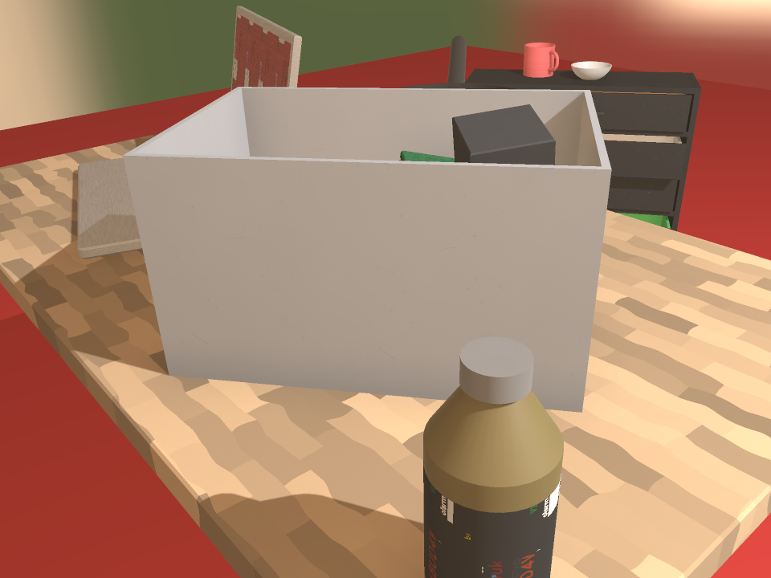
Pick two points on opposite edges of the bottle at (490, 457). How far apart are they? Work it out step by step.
True size ≈ 5.8 cm
Opposite edges: (423, 457), (562, 457)
Apparent size = 562 - 423 = 139 px
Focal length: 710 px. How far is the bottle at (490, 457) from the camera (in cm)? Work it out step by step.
Distance = focal length * true size / apparent size = 710 * 5.8 / 139 = 29.6 cm
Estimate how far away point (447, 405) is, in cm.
30.5
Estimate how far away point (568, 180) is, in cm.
40.6
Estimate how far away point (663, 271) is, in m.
0.657
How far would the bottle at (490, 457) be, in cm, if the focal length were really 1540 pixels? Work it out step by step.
Distance = focal length * true size / apparent size = 1540 * 5.8 / 139 = 64.3 cm
